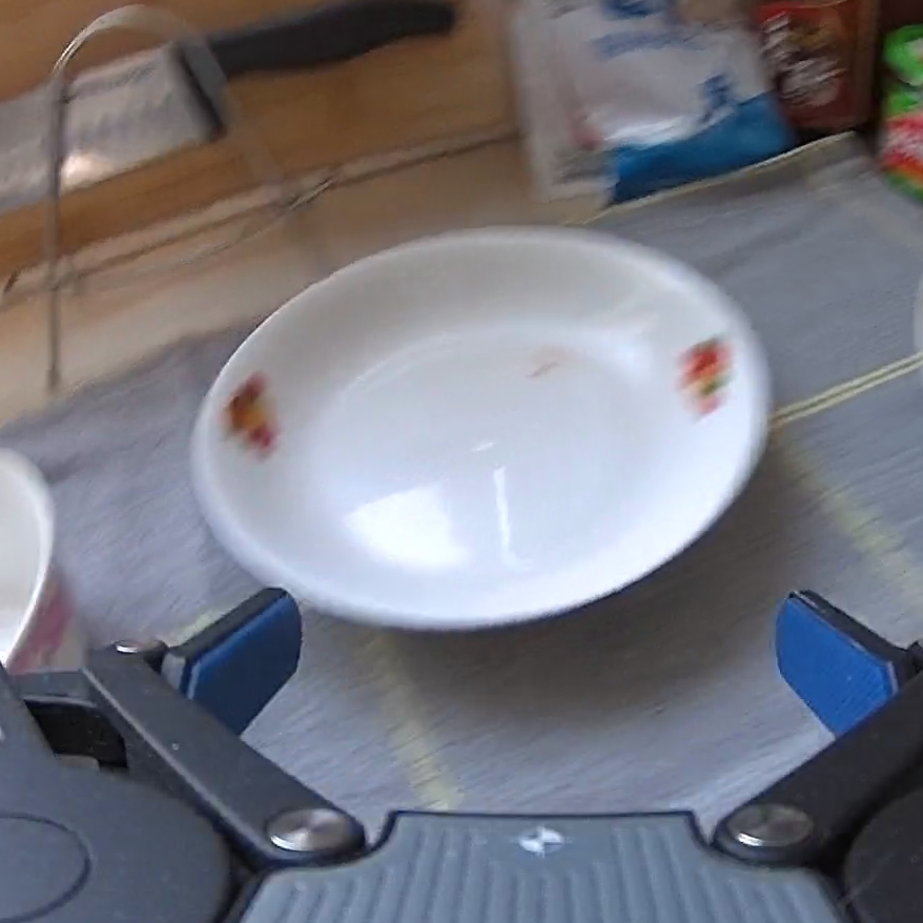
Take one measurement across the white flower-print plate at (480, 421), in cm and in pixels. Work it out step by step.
Real span ≈ 18.3 cm
Opposite edges: (195, 490), (767, 368)
Span in pixels = √((767 - 195)² + (490 - 368)²) = 585 px
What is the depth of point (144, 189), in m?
0.313
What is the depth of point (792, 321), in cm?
31.7
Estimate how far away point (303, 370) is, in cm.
28.7
